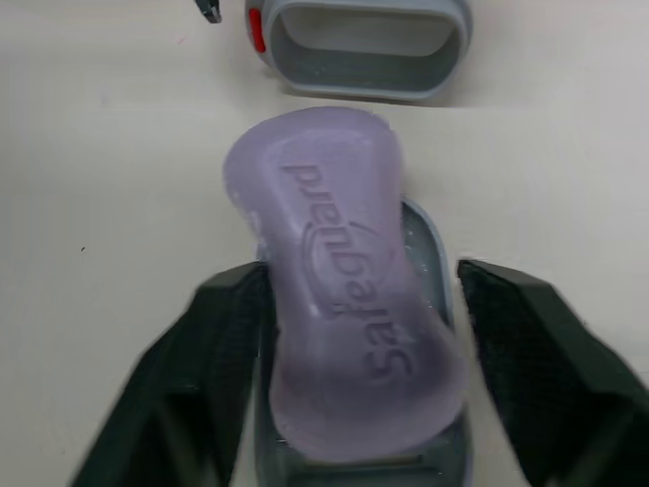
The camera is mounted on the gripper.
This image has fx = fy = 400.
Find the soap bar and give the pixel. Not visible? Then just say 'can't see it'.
(x=336, y=294)
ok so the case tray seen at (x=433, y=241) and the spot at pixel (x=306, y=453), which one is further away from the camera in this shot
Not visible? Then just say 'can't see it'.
the case tray seen at (x=433, y=241)
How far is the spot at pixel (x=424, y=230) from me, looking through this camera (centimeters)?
11.4cm
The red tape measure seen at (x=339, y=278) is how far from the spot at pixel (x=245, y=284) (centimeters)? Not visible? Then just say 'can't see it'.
can't see it
